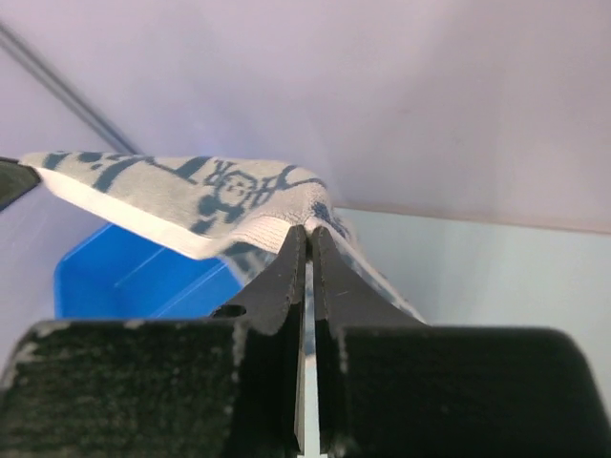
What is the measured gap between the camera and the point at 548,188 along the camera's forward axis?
43.2cm

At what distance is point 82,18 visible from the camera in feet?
1.606

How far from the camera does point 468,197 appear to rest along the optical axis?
490 millimetres

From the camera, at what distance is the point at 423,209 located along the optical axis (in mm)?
544

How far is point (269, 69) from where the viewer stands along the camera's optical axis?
0.442 m

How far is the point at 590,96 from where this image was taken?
1.098 feet

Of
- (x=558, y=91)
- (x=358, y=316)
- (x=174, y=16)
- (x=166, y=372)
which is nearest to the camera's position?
(x=166, y=372)

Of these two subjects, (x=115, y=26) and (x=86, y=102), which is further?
(x=86, y=102)

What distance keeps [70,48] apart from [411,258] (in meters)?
0.626

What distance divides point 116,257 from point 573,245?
813 millimetres

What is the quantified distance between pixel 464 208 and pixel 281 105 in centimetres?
29.3

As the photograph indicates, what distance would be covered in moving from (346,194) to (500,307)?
0.281 metres

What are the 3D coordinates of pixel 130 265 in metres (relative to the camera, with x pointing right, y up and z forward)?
(-0.382, -0.083, 0.772)

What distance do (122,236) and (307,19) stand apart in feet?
1.865

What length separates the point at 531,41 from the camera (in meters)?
0.317

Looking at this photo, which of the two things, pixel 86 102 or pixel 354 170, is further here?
pixel 86 102

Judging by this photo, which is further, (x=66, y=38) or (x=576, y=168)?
(x=66, y=38)

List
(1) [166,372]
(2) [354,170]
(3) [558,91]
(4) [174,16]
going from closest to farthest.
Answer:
(1) [166,372] < (3) [558,91] < (4) [174,16] < (2) [354,170]

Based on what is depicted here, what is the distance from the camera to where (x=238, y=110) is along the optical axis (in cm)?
51.7

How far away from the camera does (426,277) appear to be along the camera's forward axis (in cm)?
55.6

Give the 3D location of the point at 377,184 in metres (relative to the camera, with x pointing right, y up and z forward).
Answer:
(0.103, 0.063, 0.534)

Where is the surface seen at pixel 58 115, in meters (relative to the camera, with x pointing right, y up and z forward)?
(-0.505, 0.225, 0.717)

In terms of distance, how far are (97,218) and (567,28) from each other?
2.896 ft
